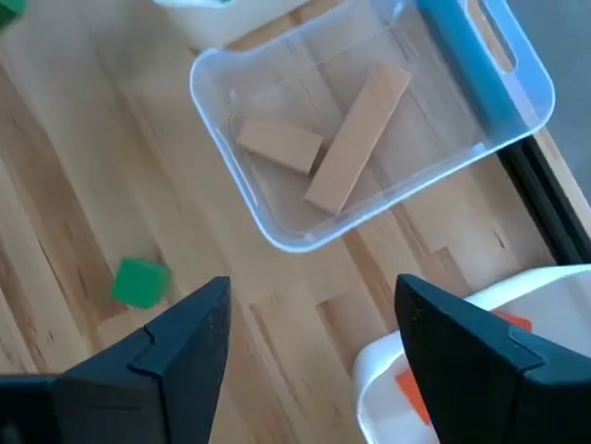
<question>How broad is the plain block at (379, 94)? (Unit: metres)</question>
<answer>0.029 metres</answer>
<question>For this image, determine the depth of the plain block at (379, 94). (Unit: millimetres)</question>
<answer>303 millimetres</answer>
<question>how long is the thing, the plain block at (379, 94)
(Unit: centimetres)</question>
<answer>12.1 centimetres</answer>
